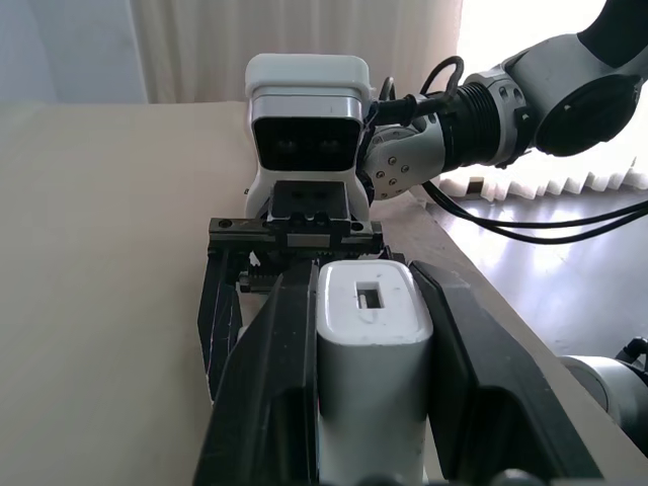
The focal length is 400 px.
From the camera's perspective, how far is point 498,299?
231mm

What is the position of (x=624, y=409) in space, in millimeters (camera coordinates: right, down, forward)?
(217, 120, 285)

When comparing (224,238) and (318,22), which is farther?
(318,22)

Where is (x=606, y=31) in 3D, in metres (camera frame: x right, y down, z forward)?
(0.176, -0.133, 0.245)

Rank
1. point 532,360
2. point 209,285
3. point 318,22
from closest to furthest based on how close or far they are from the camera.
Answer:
1. point 532,360
2. point 209,285
3. point 318,22

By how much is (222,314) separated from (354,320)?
0.326 ft

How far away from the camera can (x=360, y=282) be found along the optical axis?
0.088 m

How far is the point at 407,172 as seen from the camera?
274 mm

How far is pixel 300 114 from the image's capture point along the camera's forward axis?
145 mm

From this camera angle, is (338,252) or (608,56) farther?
(608,56)

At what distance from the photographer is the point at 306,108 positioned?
0.146m

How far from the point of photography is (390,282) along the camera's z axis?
0.285ft

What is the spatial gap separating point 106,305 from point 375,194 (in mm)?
179

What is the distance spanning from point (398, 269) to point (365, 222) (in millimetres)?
97

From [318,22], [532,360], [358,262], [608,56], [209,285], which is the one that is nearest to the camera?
[532,360]

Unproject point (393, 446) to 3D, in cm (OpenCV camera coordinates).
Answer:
(1.4, 4.0, 7.8)

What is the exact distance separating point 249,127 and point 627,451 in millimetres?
195

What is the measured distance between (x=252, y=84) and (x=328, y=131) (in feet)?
0.108

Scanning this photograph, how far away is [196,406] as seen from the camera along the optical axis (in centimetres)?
16.2

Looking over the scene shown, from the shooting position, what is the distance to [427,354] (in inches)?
2.84

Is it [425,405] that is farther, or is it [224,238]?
[224,238]

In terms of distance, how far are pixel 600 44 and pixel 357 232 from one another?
8.31 inches

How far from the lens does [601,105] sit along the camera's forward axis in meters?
0.251
